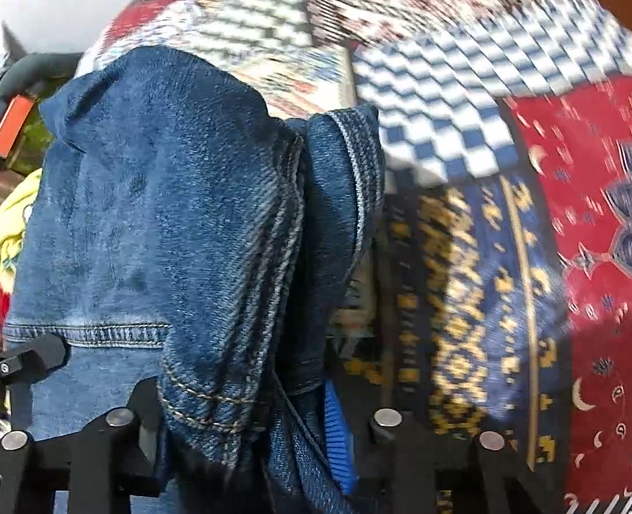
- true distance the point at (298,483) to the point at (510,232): 13.9 cm
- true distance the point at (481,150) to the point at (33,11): 177.1 cm
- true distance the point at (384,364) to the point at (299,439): 7.8 cm
